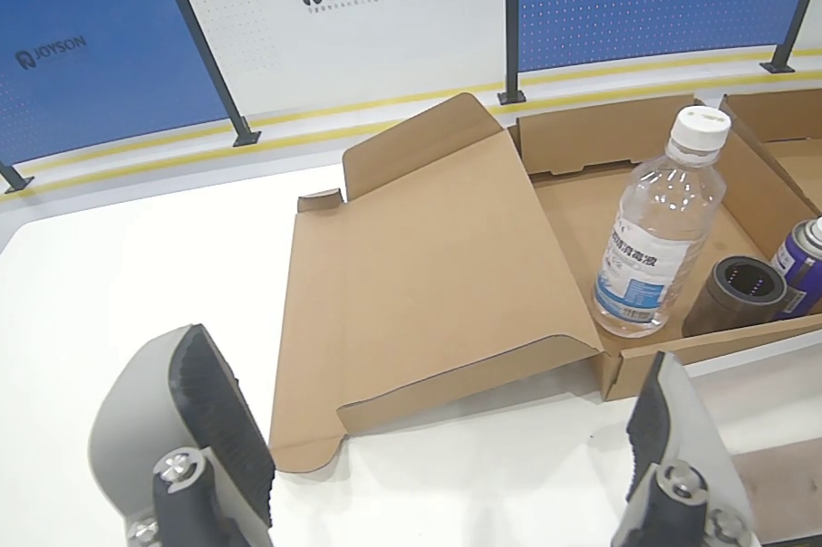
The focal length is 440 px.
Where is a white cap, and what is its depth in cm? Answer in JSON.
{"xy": [702, 128], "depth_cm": 24.1}
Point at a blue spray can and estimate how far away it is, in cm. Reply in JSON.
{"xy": [819, 247], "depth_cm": 28.8}
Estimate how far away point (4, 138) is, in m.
2.29
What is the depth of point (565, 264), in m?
0.35
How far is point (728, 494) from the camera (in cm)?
8.5
